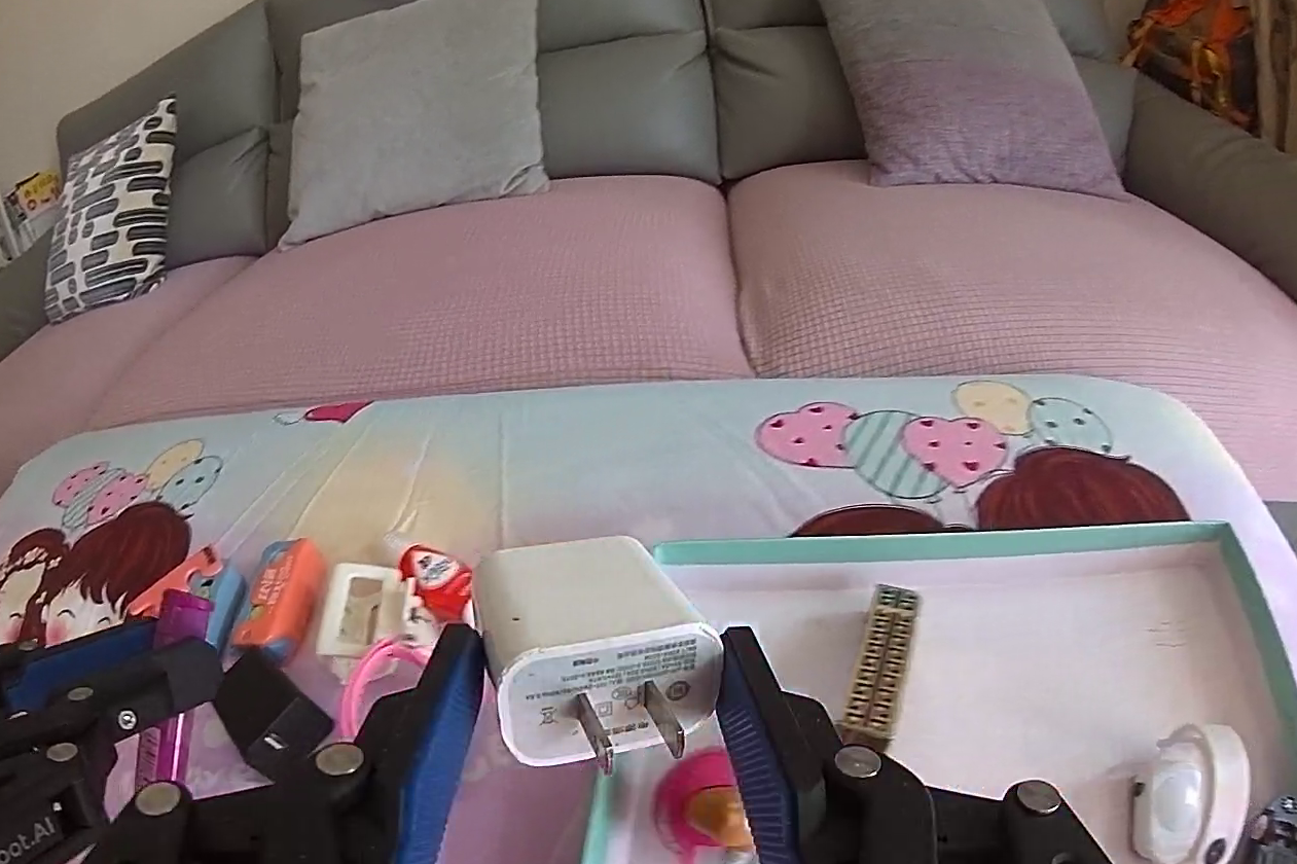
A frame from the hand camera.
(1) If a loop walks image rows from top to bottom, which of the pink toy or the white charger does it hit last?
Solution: the pink toy
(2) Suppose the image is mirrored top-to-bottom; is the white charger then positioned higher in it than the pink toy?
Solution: no
